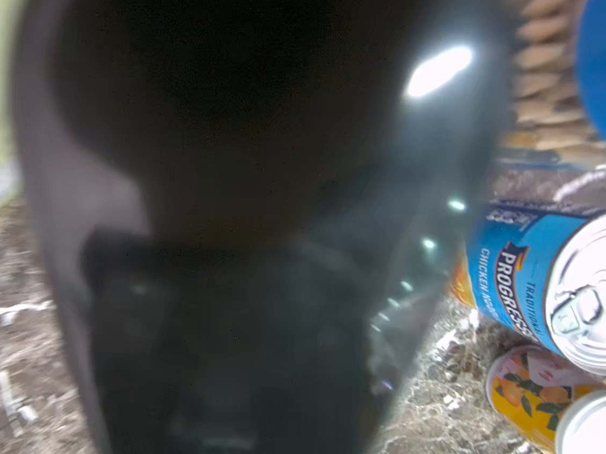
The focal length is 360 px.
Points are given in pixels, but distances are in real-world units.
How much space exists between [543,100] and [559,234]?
12.3 centimetres

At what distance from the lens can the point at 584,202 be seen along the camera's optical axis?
0.361 meters

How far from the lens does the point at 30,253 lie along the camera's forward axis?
0.813ft

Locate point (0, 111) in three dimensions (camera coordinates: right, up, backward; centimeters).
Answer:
(-22.9, 8.2, -22.7)

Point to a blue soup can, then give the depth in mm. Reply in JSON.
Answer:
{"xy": [586, 290], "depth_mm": 238}

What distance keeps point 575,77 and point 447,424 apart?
0.316 metres

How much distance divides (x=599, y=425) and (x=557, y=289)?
4.98 inches

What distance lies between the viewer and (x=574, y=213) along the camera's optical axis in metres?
0.240

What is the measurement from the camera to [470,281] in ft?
0.911

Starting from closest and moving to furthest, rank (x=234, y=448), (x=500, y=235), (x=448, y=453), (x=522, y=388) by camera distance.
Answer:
1. (x=234, y=448)
2. (x=500, y=235)
3. (x=522, y=388)
4. (x=448, y=453)

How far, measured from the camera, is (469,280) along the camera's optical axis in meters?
0.279

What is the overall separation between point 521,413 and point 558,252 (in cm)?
16.1

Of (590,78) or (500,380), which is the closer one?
(590,78)

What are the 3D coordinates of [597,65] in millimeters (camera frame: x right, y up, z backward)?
(78, 42, -118)

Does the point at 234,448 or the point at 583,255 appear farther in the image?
the point at 583,255

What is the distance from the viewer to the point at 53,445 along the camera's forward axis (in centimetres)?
27.4

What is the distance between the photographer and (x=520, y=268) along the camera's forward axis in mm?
242

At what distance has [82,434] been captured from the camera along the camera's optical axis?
0.279m
